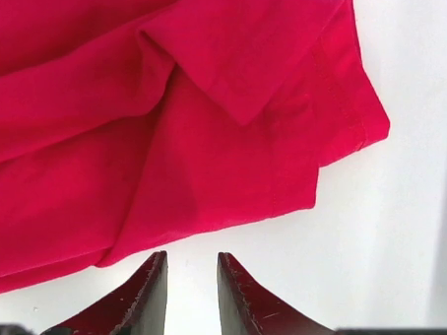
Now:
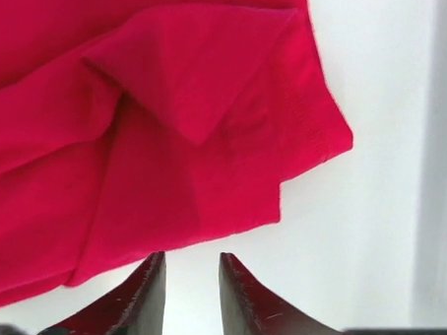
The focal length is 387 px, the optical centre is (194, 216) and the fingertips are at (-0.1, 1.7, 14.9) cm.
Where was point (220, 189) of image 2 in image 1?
[259, 172]
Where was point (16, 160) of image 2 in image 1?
[61, 133]
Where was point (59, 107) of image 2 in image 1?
[107, 82]
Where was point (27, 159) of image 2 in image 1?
[71, 133]
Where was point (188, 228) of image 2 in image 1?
[226, 209]
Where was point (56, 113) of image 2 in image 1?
[104, 88]
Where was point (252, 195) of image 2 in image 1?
[291, 179]
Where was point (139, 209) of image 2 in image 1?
[179, 188]
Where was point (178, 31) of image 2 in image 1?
[233, 10]
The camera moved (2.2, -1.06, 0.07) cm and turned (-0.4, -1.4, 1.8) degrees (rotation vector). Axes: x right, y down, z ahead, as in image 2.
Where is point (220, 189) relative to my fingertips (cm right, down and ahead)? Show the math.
Match in image 1: (259, 172)
Lens distortion: small
With the camera's turn undone = (259, 172) rotated by (0.4, 1.4, -1.8) degrees = (267, 167)
Disparity in x = 267 - 220 = 47 px
Pixels from centre = 267 - 194 = 73 px
Depth = (focal length · move right - pixels from centre · move ahead) / disparity = (387 · 2.2 - 73 · 0.07) / 47 = (851.4 - 5.11) / 47 = 846.29 / 47 = 18.0 cm
Right of the camera = (x - centre x) · depth / focal length = (220 - 194) · 18.0 / 387 = 1.2 cm
Down from the camera = (y - centre y) · depth / focal length = (189 - 216) · 18.0 / 387 = -1.3 cm
From the fingertips = (right, down, depth) - fingertips = (1.2, -1.3, 18.0) - (-0.1, 1.7, 14.9) = (1.3, -3.0, 3.1) cm
Between the fingers? no
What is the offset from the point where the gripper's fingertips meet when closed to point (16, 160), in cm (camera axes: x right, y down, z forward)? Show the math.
Match in image 1: (61, 133)
Lens distortion: small
With the camera's turn undone = (61, 133) rotated by (0.4, 1.4, -1.8) degrees = (69, 135)
Disparity in x = 69 - 16 = 53 px
Pixels from centre = 69 - 194 = -125 px
Depth = (focal length · move right - pixels from centre · move ahead) / disparity = (387 · 2.2 - (-125) · 0.07) / 53 = (851.4 - (-8.75)) / 53 = 860.15 / 53 = 16.2 cm
Right of the camera = (x - centre x) · depth / focal length = (16 - 194) · 16.2 / 387 = -7.5 cm
Down from the camera = (y - centre y) · depth / focal length = (160 - 216) · 16.2 / 387 = -2.3 cm
From the fingertips = (right, down, depth) - fingertips = (-7.5, -2.3, 16.2) - (-0.1, 1.7, 14.9) = (-7.4, -4.0, 1.3) cm
Between the fingers? no
